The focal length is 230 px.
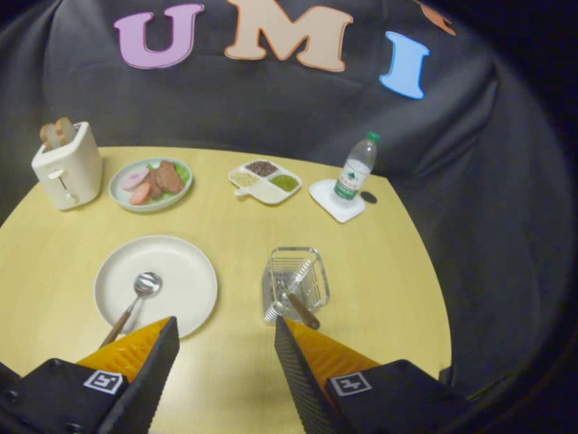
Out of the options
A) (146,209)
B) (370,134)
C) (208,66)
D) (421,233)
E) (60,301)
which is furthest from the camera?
(421,233)

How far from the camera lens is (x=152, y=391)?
59 millimetres

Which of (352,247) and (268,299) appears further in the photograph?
(352,247)

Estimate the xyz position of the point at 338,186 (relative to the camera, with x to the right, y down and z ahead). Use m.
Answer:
(0.129, -0.090, 0.591)

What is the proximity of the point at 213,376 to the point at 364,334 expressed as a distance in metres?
0.268

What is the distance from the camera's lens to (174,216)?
0.462 m

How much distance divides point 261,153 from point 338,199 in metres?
0.350

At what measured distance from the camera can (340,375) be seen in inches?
2.97

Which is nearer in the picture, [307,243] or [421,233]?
[307,243]

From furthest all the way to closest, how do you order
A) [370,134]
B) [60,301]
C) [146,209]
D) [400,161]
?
[400,161], [370,134], [146,209], [60,301]

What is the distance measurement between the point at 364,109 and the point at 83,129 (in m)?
0.826

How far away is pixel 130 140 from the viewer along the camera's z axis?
0.698m

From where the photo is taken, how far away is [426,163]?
788mm

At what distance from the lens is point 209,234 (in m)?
0.447

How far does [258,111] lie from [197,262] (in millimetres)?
570

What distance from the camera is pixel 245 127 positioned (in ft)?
2.358

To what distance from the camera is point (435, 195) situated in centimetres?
87.1

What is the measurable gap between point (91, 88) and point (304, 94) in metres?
0.748

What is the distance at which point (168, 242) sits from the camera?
382 millimetres

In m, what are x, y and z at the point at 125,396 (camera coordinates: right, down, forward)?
(-0.050, 0.070, 0.040)

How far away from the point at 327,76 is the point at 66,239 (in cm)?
85.4

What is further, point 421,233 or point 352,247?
point 421,233

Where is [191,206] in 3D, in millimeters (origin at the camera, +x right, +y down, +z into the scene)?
(-218, -31, 497)
